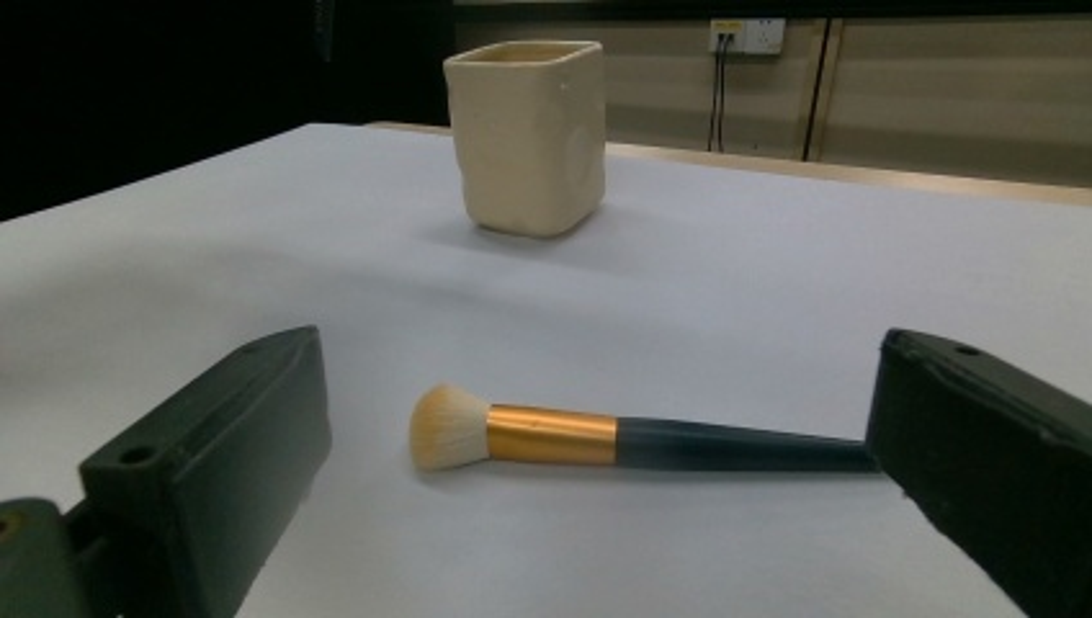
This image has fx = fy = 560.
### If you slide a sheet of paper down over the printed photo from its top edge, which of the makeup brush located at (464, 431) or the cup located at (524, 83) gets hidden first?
the cup

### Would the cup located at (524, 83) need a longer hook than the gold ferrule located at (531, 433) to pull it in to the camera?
yes

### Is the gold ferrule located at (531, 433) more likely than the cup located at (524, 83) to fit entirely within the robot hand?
yes

